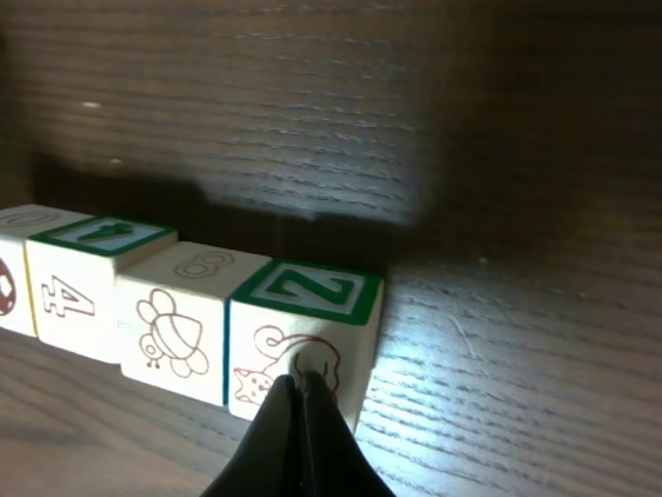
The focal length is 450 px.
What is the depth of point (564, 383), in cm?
10.6
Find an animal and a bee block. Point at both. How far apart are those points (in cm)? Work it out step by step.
Animal: pixel (170, 340), depth ≈ 10.6 cm
Bee block: pixel (177, 287), depth ≈ 10.3 cm
Difference in the image plane ≈ 1.3 cm
Depth difference = 10.6 - 10.3 = 0.3 cm
Distance = √(difference in the image plane² + depth difference²) = √(1.3² + 0.3²) = 1.3 cm
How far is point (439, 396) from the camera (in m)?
0.119
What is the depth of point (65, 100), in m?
0.134
